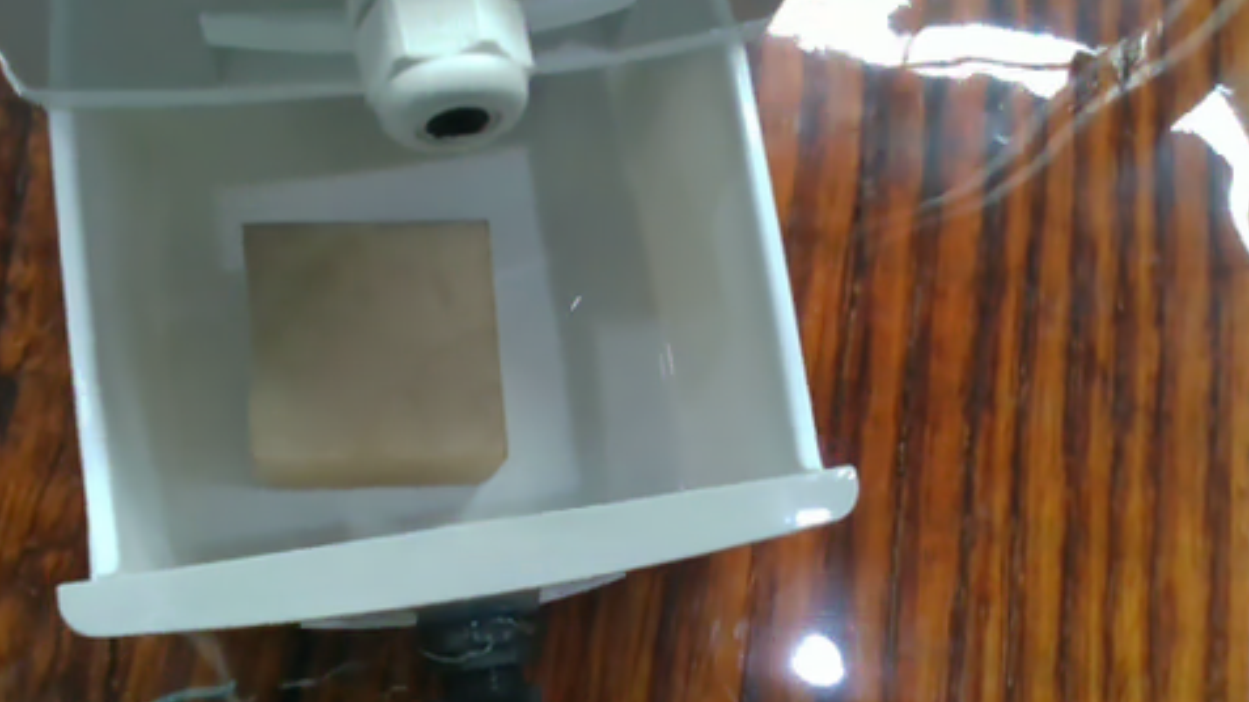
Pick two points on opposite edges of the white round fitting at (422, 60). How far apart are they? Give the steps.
True size ~ 2.8 cm
Endpoints: (357, 60), (532, 60)
Size in the image = 532 - 357 = 175 px
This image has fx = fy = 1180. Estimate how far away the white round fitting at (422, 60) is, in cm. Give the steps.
Depth = focal length * true size / size in the image = 1180 * 2.8 / 175 = 18.9 cm
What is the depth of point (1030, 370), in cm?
36.9
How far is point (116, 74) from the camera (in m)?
0.224
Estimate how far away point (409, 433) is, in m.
0.273
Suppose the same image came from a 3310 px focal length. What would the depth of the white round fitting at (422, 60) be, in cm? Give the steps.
Depth = focal length * true size / size in the image = 3310 * 2.8 / 175 = 53.0 cm
